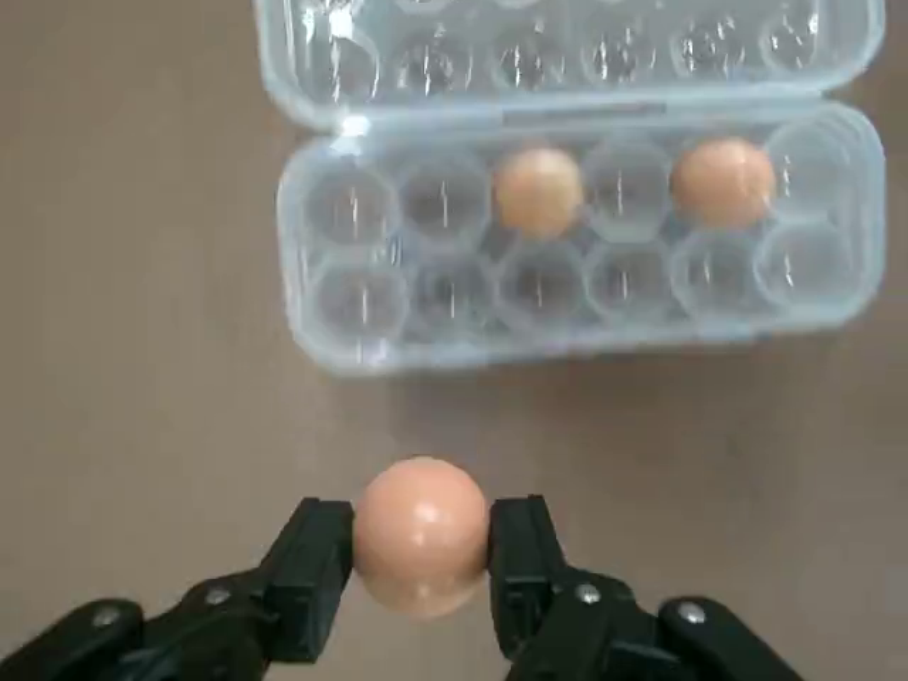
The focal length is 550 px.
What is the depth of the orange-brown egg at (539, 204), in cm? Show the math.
Real size ≈ 4.3 cm
Edge pixels: (539, 148), (539, 237)
Size in pixels = 237 − 148 = 89 px
Distance = focal length × real size / size in pixels = 550 × 4.3 / 89 = 26.6 cm
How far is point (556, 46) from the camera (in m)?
0.275
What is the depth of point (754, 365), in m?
0.323
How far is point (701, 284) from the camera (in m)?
0.294
